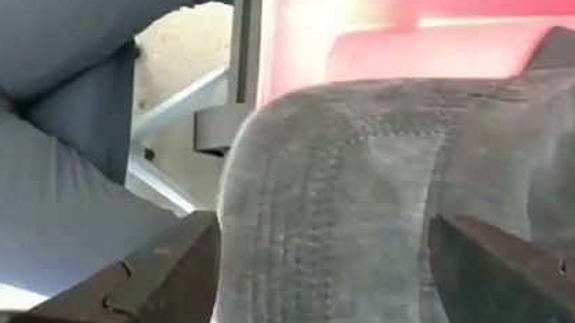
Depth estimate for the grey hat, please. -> ~11.6 cm
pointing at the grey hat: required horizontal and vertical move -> right 5.8 cm; up 1.4 cm
